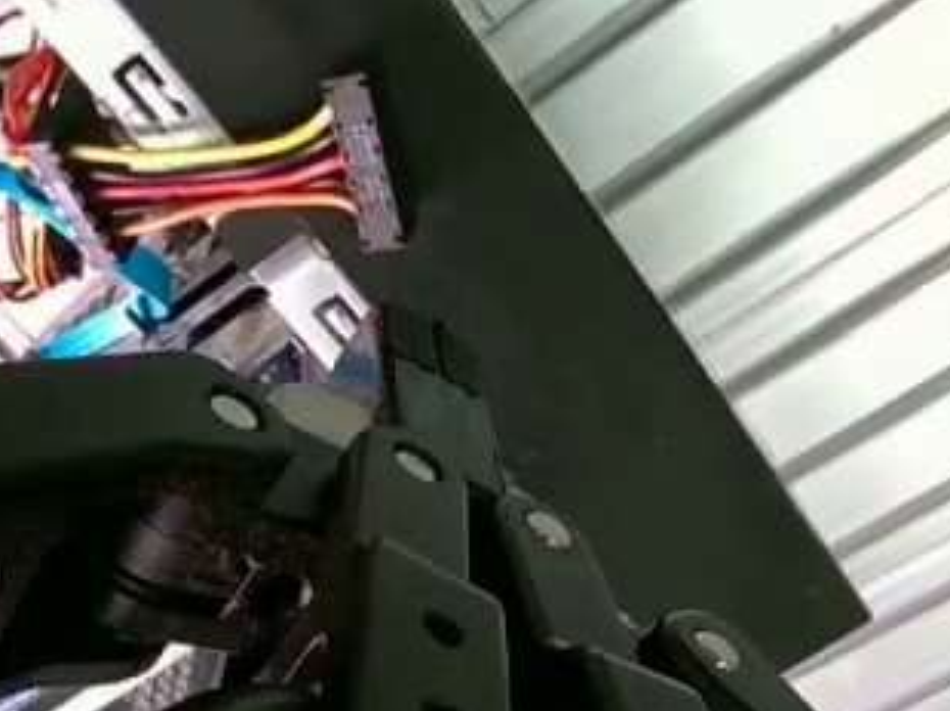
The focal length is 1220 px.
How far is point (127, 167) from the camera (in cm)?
18.0
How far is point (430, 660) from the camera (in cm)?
9.0
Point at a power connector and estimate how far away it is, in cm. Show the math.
Location: (363, 160)
Edges: (344, 79), (386, 248)
Size in pixels = sqrt((386 - 344)^2 + (248 - 79)^2) = 174 px
True size: about 2.3 cm
Depth = focal length * true size / size in pixels = 1220 * 2.3 / 174 = 16.1 cm
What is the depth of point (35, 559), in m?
0.104
